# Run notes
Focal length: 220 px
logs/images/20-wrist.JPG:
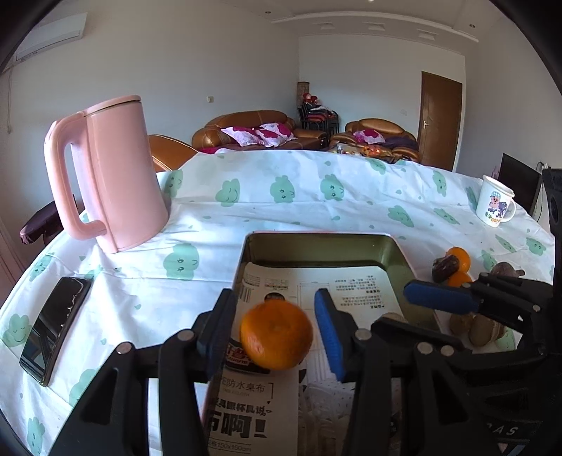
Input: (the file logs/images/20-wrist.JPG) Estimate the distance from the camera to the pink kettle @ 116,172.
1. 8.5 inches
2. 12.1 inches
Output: 1. 8.5 inches
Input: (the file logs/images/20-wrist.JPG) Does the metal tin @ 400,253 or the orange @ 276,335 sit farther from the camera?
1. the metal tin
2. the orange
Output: 1. the metal tin
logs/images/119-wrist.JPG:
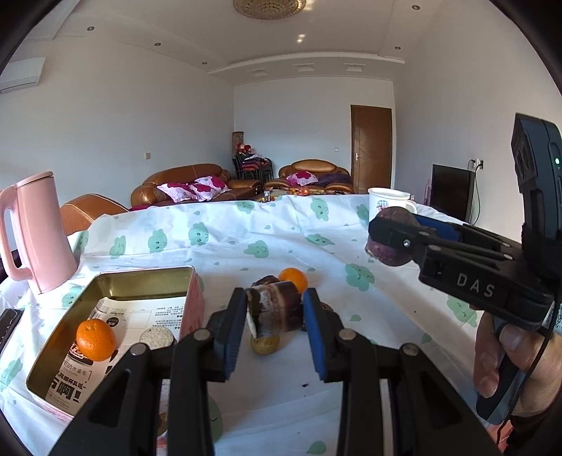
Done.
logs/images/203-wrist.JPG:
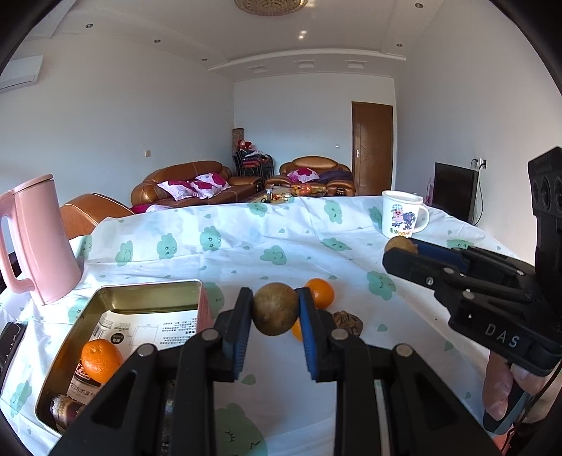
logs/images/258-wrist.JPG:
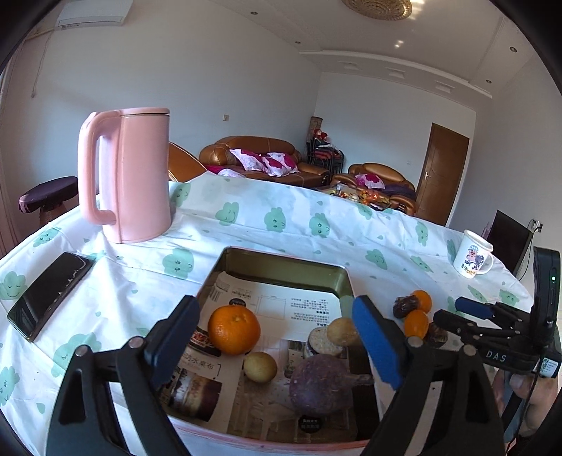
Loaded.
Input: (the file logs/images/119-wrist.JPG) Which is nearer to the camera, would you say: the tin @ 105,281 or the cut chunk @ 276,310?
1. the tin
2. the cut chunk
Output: 2. the cut chunk
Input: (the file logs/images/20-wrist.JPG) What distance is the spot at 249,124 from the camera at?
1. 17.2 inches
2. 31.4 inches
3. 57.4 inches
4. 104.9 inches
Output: 4. 104.9 inches
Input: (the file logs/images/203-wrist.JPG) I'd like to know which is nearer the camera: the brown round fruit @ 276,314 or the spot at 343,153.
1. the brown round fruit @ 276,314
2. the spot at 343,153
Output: 1. the brown round fruit @ 276,314
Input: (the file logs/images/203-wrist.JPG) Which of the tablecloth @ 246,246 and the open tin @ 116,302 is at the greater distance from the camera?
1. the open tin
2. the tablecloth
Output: 2. the tablecloth
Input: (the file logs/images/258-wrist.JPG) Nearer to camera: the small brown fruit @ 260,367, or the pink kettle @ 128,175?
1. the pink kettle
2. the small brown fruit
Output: 2. the small brown fruit
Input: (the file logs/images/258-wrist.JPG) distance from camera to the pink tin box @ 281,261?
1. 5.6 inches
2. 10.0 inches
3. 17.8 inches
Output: 2. 10.0 inches
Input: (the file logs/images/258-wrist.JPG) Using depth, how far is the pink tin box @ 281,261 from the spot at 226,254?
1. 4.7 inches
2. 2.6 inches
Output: 2. 2.6 inches
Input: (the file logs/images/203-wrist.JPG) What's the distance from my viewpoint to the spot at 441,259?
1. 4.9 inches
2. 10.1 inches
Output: 1. 4.9 inches
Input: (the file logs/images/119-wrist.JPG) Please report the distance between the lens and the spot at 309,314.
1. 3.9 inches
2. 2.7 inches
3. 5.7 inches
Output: 1. 3.9 inches
